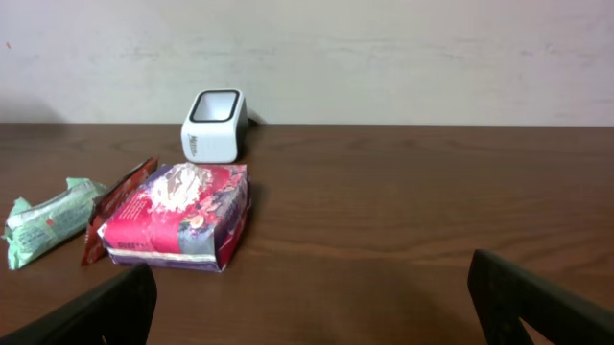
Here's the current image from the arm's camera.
left or right the teal packet: Left
axial distance tip to the teal packet: 20.3 centimetres
